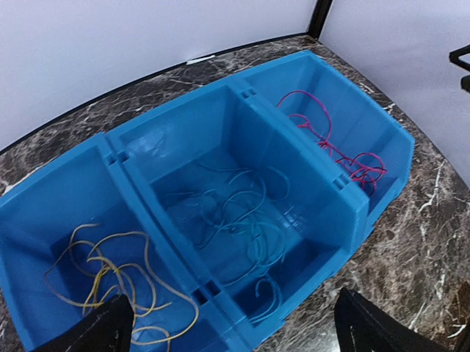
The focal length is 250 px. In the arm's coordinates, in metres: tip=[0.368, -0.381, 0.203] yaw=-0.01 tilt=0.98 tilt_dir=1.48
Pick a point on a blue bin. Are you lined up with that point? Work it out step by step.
Blue bin: pixel (206, 147)
Going straight down, the gripper lands at: (222, 313)
Gap right in the picture ≈ -0.016 m
Gap up in the picture ≈ 0.212 m
Picture right, in the arm's axes = (cos(yaw), sin(yaw)) = (cos(-0.01), sin(-0.01)) = (1.000, -0.010)
Picture up, in the arm's axes = (-sin(yaw), cos(yaw)) = (0.010, 1.000)
Move = gap right × picture right + gap up × picture up = -0.016 × (1.000, -0.010) + 0.212 × (0.010, 1.000) = (-0.014, 0.212) m
Target = tip + move = (0.368, -0.381) + (-0.014, 0.212) = (0.354, -0.169) m
Length of the move = √((-0.014)² + 0.212²) = 0.212 m
Lined up (within 0.02 m)? 0.212 ≥ 0.02, so no
